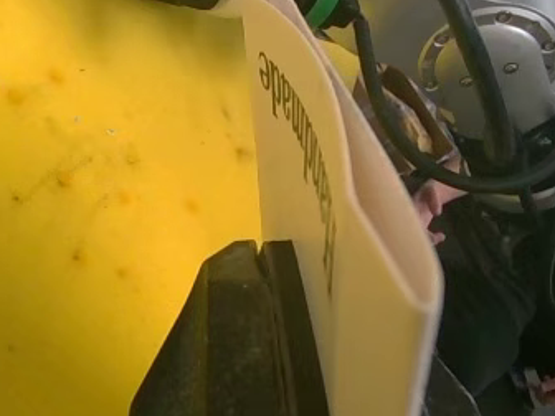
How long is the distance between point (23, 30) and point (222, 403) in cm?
14.7

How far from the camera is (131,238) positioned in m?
0.169

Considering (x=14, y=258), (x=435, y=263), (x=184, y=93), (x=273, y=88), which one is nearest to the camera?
(x=435, y=263)

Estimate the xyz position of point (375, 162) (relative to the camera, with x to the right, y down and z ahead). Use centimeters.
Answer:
(0.9, -0.4, 6.2)

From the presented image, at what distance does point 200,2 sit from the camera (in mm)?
183

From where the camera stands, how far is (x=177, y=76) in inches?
8.83

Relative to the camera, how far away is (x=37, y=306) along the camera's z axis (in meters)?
0.134

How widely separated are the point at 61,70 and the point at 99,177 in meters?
0.034

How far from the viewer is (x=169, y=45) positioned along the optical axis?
0.756 feet

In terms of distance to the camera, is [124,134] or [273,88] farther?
[124,134]

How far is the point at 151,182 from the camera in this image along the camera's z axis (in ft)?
0.612

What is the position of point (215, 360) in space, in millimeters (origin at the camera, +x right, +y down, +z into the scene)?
(-6, 15, 65)

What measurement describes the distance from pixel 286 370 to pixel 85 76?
0.145 m

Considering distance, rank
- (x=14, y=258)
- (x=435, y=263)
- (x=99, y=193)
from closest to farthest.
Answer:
(x=435, y=263), (x=14, y=258), (x=99, y=193)

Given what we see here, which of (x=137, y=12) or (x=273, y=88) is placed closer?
(x=273, y=88)

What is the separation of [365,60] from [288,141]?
160 millimetres

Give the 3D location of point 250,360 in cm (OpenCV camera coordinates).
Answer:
(-0.3, 1.5, 6.5)

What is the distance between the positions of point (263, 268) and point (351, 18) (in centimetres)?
16.7

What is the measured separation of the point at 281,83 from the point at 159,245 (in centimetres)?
10.3

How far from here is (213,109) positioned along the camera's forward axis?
233mm

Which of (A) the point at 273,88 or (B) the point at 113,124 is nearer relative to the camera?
(A) the point at 273,88

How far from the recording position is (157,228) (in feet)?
0.590

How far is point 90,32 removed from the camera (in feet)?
0.647
